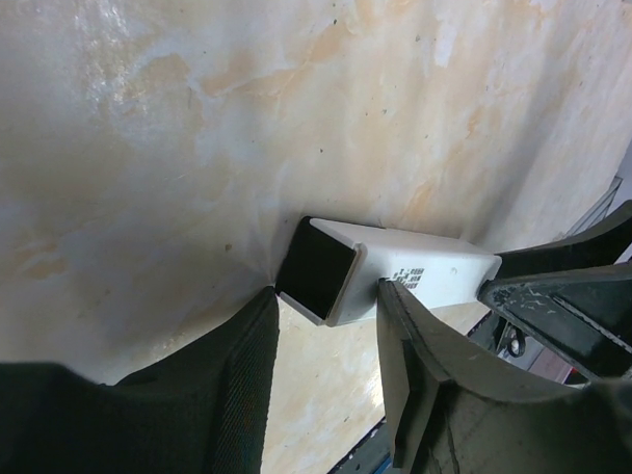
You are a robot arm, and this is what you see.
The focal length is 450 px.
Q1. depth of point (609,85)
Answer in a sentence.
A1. I'd estimate 372 millimeters.

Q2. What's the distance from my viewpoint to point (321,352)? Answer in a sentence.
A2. It's roughly 199 millimeters from the lens.

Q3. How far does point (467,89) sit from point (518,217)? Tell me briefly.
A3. Roughly 182 millimeters.

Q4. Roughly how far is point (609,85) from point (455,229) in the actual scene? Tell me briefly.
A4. Just about 244 millimeters.

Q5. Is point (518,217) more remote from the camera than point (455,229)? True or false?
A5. True.

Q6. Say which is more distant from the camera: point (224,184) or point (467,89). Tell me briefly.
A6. Looks like point (467,89).

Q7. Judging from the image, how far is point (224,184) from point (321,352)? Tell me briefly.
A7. Straight line: 108 millimeters.

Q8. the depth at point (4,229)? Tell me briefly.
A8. Close to 83 millimeters.

